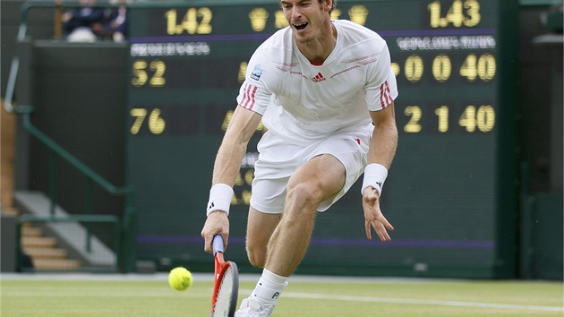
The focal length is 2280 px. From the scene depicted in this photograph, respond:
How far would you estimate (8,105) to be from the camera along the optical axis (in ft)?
102

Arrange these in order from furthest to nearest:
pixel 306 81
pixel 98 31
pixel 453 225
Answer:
pixel 98 31, pixel 453 225, pixel 306 81

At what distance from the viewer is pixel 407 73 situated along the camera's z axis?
2752 centimetres

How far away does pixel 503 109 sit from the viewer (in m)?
27.8

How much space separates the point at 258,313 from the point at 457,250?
15759 mm

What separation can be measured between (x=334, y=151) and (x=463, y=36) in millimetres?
14092

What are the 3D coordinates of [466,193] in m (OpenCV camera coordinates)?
(2.21, 0.42, 27.25)

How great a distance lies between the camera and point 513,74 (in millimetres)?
28906

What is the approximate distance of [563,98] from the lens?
2905 cm

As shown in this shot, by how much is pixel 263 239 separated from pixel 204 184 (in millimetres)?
14988

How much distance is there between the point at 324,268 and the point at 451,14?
3721 mm

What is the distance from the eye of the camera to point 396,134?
13070 millimetres

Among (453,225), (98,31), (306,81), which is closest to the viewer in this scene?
(306,81)

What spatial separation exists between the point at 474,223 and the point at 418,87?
177 cm

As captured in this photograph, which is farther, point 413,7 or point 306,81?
point 413,7

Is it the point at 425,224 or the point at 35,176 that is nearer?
the point at 425,224

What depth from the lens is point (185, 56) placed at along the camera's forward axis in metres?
29.3

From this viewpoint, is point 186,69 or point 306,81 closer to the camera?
point 306,81

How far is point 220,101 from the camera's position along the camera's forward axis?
95.1ft

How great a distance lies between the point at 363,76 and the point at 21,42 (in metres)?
19.2

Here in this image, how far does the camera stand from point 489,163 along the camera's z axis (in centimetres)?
2712

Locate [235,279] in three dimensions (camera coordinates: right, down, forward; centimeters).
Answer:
(-22, 56, 1050)

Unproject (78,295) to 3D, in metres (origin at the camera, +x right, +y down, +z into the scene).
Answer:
(-1.95, 1.31, 21.84)
